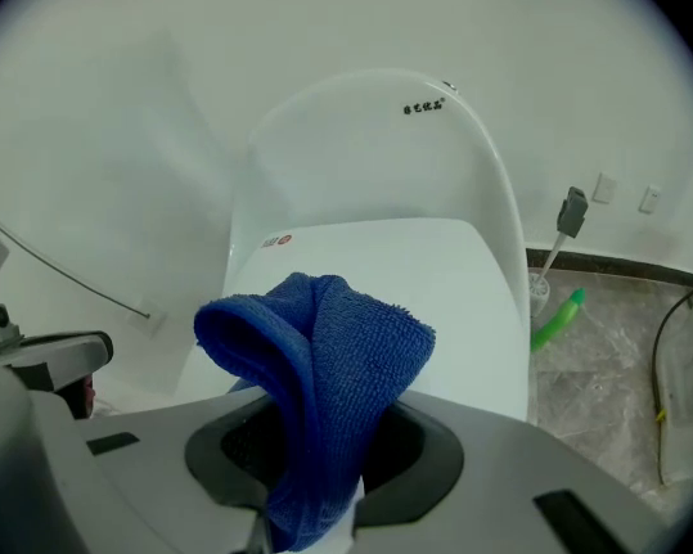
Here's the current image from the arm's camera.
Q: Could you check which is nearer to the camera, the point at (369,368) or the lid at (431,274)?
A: point at (369,368)
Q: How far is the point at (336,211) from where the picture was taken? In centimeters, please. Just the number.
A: 28.6
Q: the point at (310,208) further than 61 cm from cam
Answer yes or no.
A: No.
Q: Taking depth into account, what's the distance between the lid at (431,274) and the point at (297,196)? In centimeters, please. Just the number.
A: 22.4
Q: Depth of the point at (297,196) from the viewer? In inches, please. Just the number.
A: 11.2
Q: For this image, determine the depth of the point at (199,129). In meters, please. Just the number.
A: 0.485
